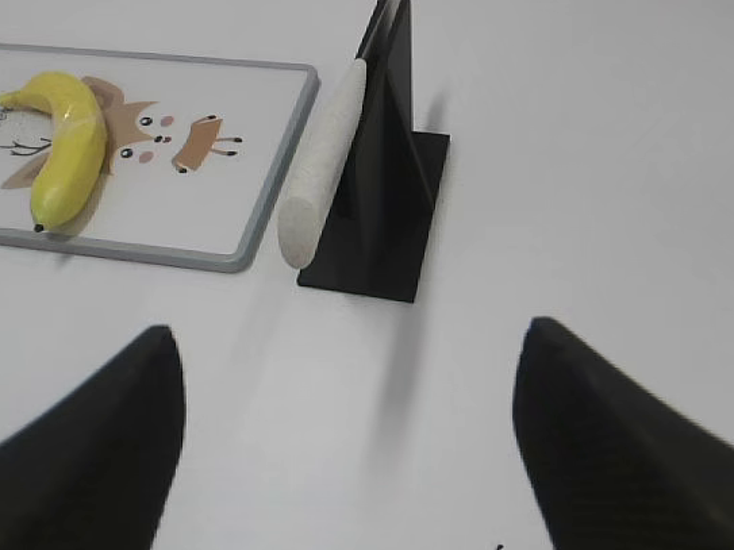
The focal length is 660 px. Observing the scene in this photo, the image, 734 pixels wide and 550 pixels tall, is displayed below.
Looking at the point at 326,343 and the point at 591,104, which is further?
the point at 591,104

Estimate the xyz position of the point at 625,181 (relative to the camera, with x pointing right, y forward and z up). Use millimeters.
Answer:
(178, 459, 64)

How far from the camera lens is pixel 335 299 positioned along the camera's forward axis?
1.369 feet

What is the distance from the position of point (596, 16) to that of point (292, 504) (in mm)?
479

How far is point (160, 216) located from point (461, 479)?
0.269 m

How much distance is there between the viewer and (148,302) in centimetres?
42.5

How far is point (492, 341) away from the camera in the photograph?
0.391 metres

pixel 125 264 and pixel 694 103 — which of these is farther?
pixel 694 103

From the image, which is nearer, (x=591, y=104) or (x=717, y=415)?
(x=717, y=415)

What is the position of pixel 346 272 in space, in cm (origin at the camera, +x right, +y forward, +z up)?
(-1.2, 40.5, 0.2)

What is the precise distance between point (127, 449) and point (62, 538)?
0.067 ft

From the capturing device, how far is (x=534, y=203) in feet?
1.484

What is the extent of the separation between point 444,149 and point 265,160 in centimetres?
13.3

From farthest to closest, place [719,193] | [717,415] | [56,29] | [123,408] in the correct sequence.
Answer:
[56,29], [719,193], [717,415], [123,408]

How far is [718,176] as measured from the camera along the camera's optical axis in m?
0.456

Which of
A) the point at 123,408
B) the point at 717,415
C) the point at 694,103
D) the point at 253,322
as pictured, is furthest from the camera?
the point at 694,103

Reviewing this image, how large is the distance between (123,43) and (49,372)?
0.338 meters

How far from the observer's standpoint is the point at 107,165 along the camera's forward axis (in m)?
0.498

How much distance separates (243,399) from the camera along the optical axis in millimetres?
380

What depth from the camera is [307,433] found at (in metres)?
0.366

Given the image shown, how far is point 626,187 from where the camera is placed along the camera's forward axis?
17.95 inches

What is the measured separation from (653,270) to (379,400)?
18.8 centimetres

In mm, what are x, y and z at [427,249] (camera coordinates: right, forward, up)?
(40, 434, 17)
